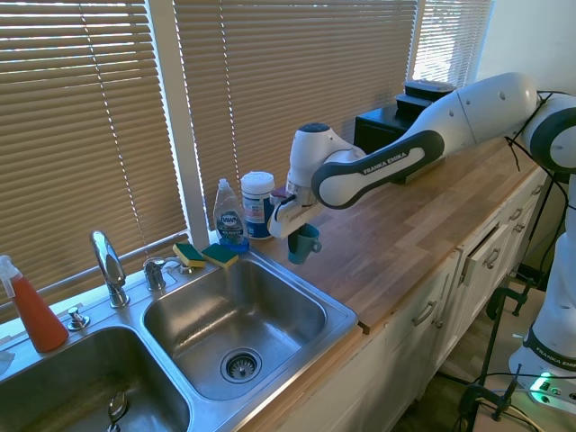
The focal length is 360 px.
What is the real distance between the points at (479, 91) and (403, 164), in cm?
17.6
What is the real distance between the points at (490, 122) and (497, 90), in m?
0.05
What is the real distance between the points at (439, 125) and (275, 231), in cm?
42.1
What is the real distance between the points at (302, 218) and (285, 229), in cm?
7.0
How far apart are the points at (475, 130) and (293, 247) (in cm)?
52.1
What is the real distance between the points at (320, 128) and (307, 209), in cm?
21.4
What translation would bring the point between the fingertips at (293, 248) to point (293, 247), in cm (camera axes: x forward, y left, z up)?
-1.6, 0.0, 0.4
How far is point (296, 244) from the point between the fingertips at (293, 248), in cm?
2.8
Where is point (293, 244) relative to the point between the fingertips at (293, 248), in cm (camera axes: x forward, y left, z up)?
-2.5, 0.0, 1.4
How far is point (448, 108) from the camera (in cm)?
65.8
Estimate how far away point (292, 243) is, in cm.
97.1
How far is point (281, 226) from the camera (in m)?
0.85
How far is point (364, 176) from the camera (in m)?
0.70
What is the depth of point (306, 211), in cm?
91.5
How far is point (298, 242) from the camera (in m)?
0.98
